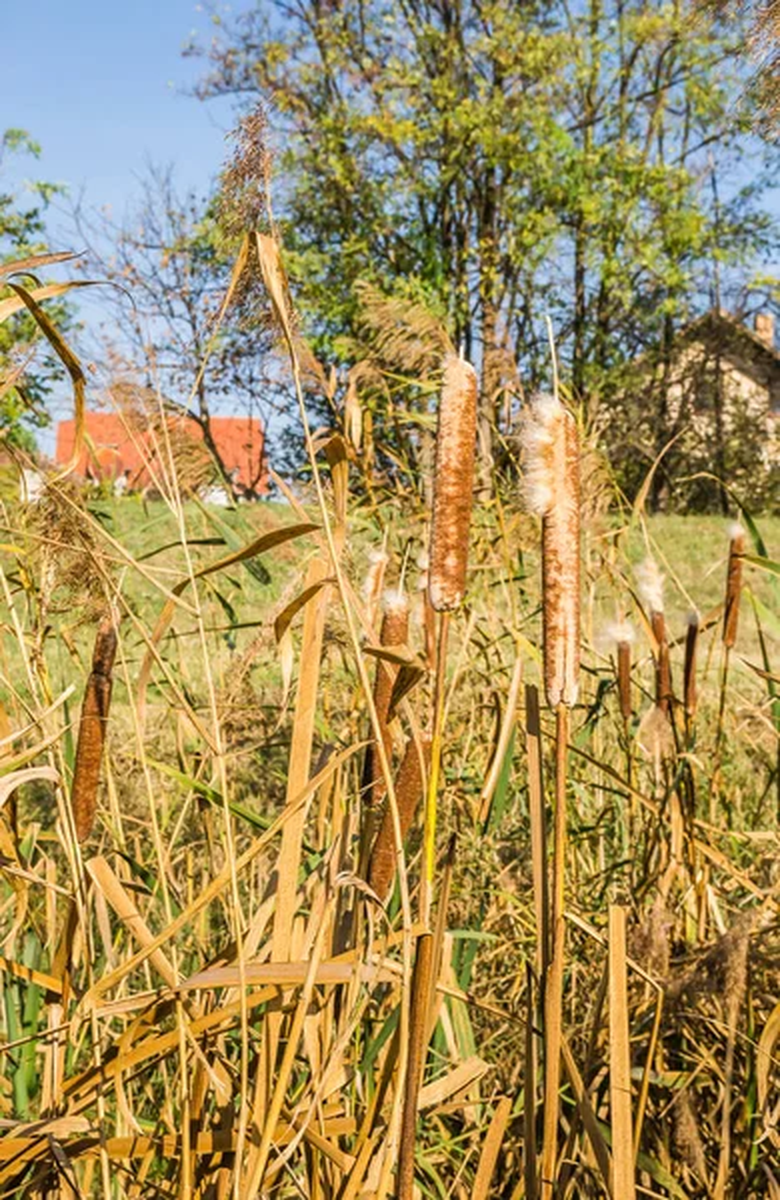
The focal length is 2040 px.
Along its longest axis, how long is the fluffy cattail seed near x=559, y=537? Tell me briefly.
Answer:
Along its longest axis, the fluffy cattail seed near x=559, y=537 measures 19cm.
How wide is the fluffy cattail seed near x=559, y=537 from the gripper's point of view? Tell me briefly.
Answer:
The fluffy cattail seed near x=559, y=537 has a width of 2cm.
